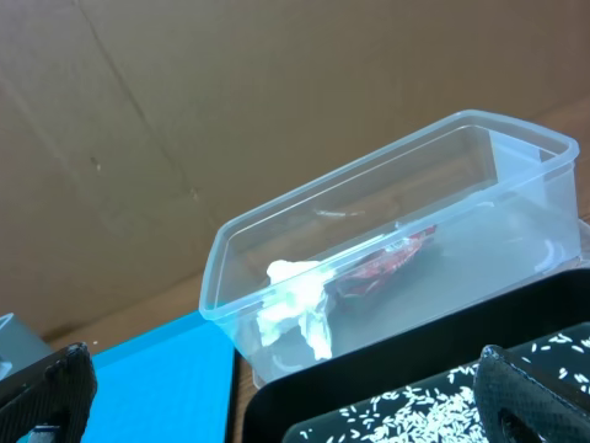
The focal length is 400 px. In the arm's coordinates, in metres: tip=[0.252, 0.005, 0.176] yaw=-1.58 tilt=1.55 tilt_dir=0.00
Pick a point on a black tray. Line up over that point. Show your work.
Black tray: at (583, 295)
Spot straight below the gripper: below the picture
Offset right in the picture ≈ 0.140 m
Offset up in the picture ≈ 0.146 m
Picture right, in the arm's axes = (cos(yaw), sin(yaw)) = (cos(-1.58), sin(-1.58)) = (-0.009, -1.000)
Picture up, in the arm's axes = (-sin(yaw), cos(yaw)) = (1.000, -0.009)
Move = offset right × picture right + offset up × picture up = 0.140 × (-0.009, -1.000) + 0.146 × (1.000, -0.009) = (0.145, -0.141) m
New position = tip + move = (0.252, 0.005) + (0.145, -0.141) = (0.397, -0.136) m
Distance to move = √(0.145² + (-0.141)²) = 0.202 m
Lined up before the move (within 0.02 m)? 0.202 ≥ 0.02, so no
